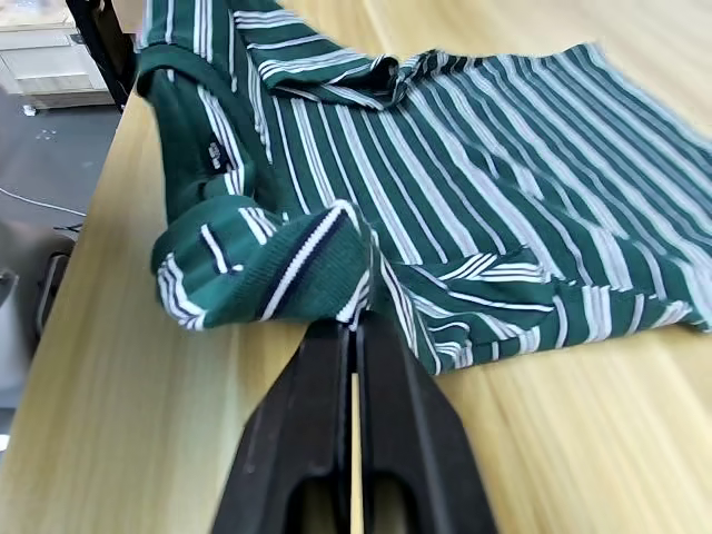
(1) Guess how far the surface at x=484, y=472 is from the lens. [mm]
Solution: 145
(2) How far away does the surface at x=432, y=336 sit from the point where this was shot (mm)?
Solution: 158
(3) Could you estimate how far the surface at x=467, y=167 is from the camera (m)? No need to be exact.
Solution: 0.24
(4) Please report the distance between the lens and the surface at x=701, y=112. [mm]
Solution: 302
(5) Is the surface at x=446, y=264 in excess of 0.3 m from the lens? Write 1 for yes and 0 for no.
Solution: 0
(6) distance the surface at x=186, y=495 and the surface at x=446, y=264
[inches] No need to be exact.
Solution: 6
